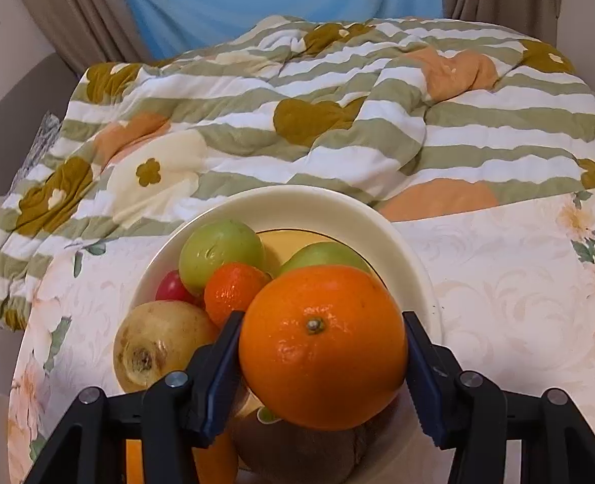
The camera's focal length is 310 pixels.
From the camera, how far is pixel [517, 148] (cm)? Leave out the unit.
42.3
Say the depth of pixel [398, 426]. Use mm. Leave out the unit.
120
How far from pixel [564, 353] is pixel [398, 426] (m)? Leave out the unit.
0.118
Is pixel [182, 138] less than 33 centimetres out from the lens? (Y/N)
N
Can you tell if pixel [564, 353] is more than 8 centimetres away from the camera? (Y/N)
Y
